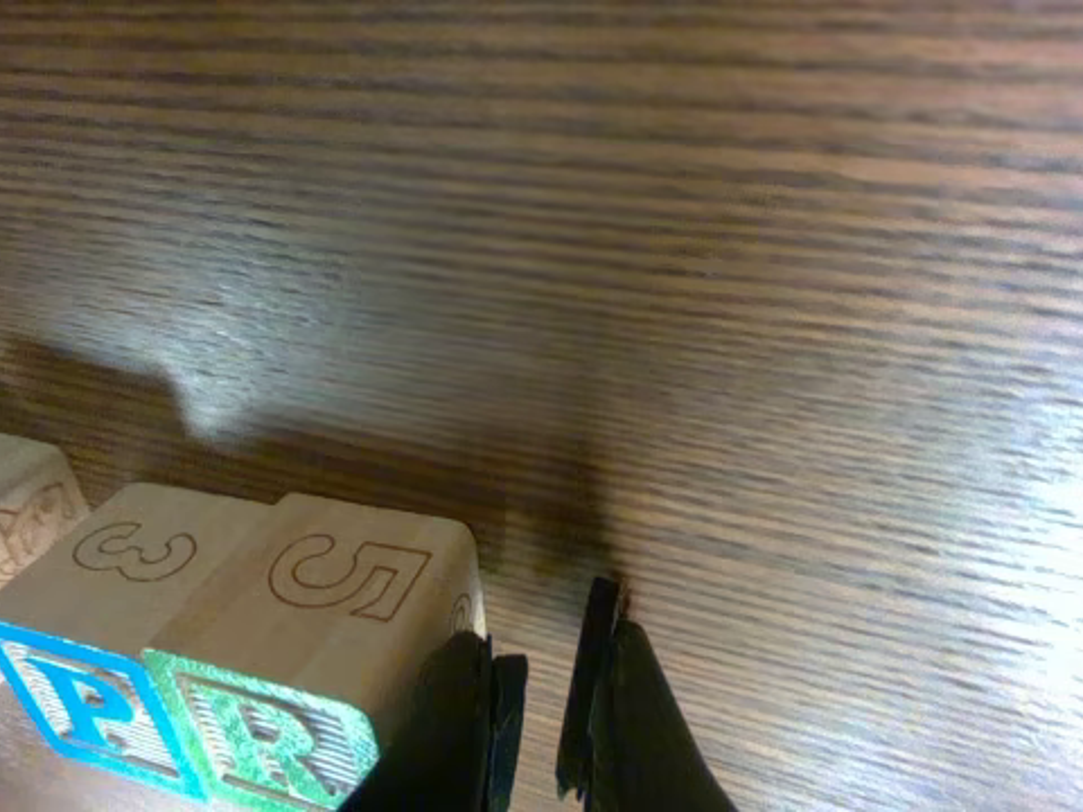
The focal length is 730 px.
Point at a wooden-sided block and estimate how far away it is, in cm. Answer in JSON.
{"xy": [71, 621], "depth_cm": 9.0}
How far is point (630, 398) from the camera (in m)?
0.08
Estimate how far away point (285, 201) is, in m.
0.08
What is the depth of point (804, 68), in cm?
6.0
